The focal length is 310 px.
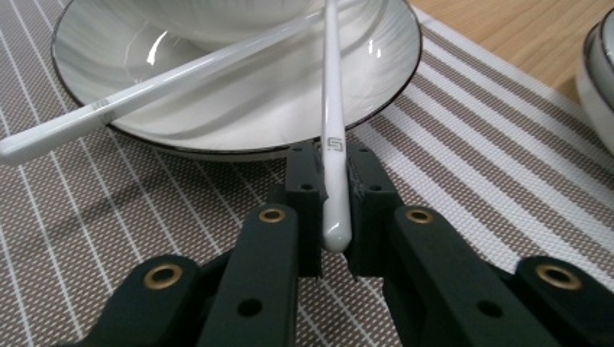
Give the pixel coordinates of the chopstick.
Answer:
(333, 136)

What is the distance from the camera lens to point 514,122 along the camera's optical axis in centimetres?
17.3

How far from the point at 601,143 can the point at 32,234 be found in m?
0.272

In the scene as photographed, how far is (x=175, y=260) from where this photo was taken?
62mm

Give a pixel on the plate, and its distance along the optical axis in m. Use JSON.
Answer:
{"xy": [239, 114], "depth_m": 0.153}

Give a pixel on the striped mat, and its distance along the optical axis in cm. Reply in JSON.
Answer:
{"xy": [469, 145], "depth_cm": 16.1}

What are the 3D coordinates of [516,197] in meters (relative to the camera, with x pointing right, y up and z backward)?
(0.098, -0.012, -0.144)

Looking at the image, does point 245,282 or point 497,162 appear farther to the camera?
point 497,162

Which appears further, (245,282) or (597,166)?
(597,166)

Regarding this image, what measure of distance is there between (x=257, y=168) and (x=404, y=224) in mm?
88

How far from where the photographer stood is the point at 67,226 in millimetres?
124

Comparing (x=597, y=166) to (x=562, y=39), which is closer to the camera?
(x=597, y=166)

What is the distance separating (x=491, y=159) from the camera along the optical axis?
0.156 metres

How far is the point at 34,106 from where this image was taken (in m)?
0.158

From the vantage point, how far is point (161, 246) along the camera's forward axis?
122 millimetres

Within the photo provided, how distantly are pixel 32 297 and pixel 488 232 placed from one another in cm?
17.6

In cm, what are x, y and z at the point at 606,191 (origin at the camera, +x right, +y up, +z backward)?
(14.4, -0.9, -14.9)

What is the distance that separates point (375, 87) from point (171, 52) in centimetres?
11.6

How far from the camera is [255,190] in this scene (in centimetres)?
13.9

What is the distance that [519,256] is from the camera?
0.128 m
